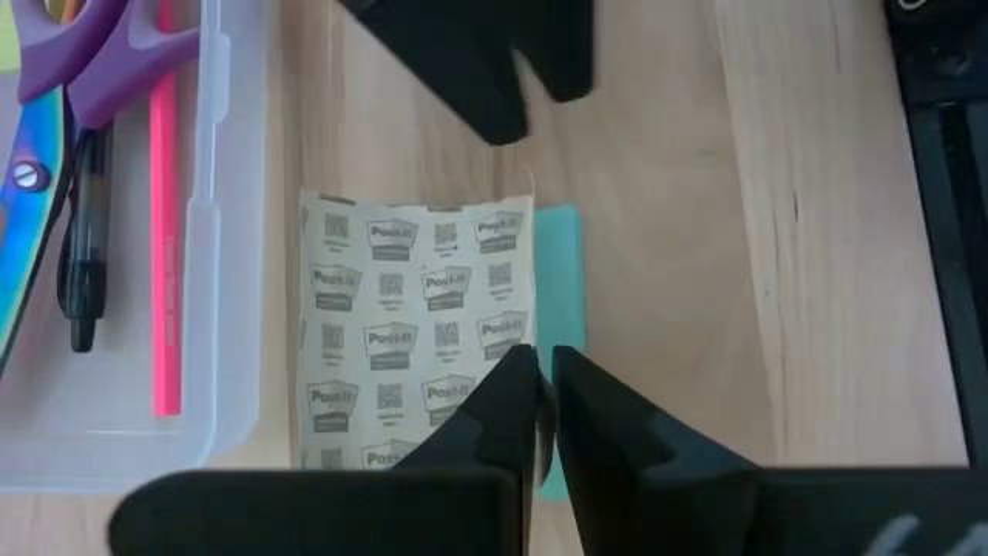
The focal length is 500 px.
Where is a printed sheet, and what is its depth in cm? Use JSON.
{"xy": [417, 334], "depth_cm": 14.1}
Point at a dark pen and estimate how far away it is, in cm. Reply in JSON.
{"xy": [77, 232], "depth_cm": 16.2}
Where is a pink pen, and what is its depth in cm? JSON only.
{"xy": [159, 232], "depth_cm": 16.2}
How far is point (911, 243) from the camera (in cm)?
13.0
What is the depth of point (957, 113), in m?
0.13
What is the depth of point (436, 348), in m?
0.14
